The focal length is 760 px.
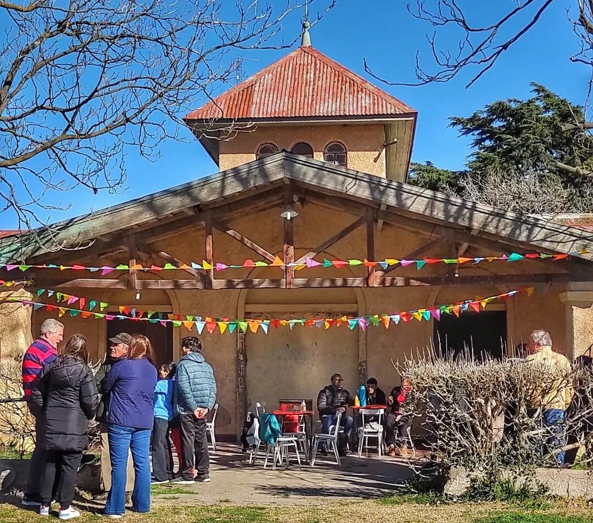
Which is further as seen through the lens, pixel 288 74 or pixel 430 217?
pixel 288 74

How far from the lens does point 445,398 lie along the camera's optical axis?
7.11m

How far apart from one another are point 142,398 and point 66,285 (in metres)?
4.50

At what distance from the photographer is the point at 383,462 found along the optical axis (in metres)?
10.5

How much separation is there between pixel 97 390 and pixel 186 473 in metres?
2.18

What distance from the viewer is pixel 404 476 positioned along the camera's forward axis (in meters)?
9.08

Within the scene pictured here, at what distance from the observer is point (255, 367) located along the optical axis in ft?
45.3

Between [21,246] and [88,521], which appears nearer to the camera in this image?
[88,521]

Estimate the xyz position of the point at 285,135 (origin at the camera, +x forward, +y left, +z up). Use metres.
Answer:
(17.45, 0.26, 2.90)

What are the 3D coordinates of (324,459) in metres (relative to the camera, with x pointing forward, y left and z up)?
(10.78, -0.40, -2.81)

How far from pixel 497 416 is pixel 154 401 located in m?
3.35

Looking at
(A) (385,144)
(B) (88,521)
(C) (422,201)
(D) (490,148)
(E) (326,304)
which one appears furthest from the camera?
(D) (490,148)

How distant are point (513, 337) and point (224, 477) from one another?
6095 mm

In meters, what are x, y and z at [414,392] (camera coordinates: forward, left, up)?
(7.15, -1.11, -1.24)

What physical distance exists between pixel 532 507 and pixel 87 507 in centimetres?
404

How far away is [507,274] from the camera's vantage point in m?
11.7

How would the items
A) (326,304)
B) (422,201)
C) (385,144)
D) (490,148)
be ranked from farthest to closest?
(490,148) → (385,144) → (326,304) → (422,201)

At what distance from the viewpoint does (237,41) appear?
865 cm

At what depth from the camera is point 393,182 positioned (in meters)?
10.1

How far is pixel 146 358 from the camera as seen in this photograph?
22.9 ft

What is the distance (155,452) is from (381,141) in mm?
10725

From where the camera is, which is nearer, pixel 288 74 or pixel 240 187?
pixel 240 187

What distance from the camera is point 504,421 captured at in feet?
23.6
